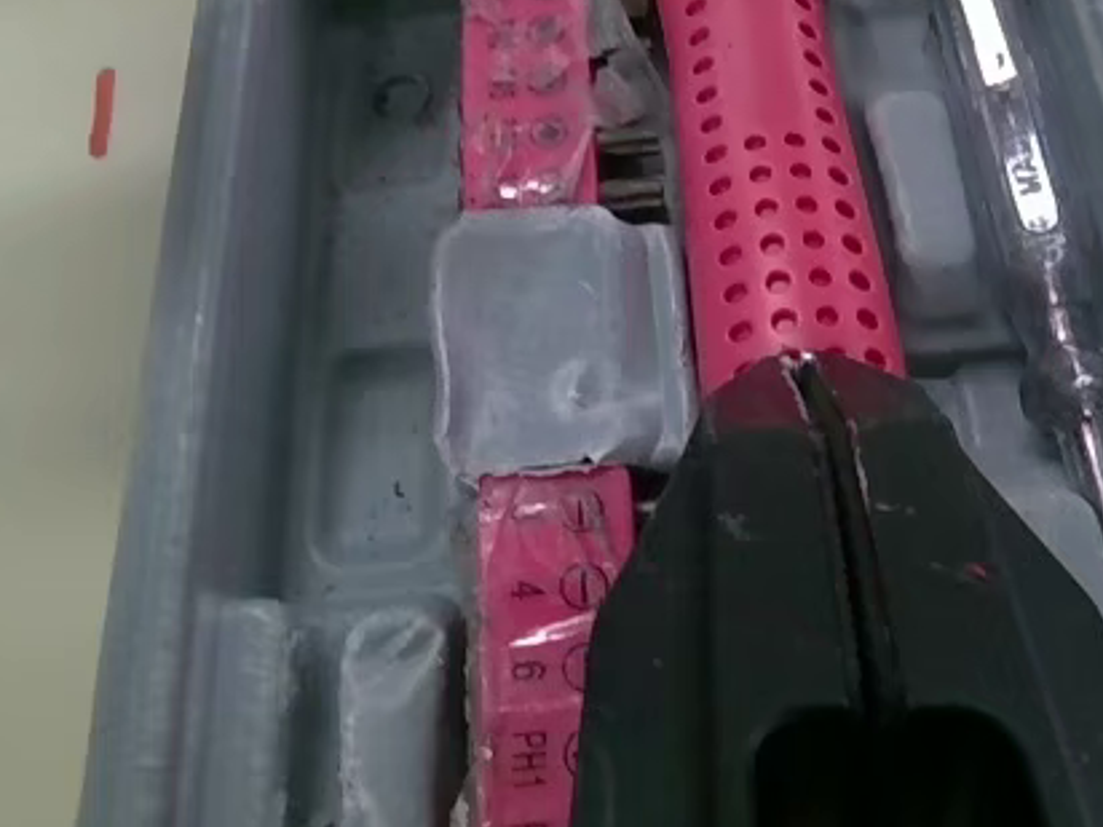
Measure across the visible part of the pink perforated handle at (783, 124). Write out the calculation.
Physical size ≈ 2.0 cm
Edge pixels: (676, 138), (846, 117)
Apparent size = √((846 − 676)² + (138 − 117)²) = 171 px
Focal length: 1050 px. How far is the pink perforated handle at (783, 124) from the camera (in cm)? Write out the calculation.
Depth = focal length × physical size / apparent size = 1050 × 2.0 / 171 = 12.3 cm
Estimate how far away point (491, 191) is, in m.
0.124
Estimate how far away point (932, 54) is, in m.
0.137
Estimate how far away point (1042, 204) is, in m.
0.122
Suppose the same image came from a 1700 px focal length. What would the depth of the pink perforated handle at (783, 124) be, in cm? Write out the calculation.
Depth = focal length × physical size / apparent size = 1700 × 2.0 / 171 = 19.9 cm
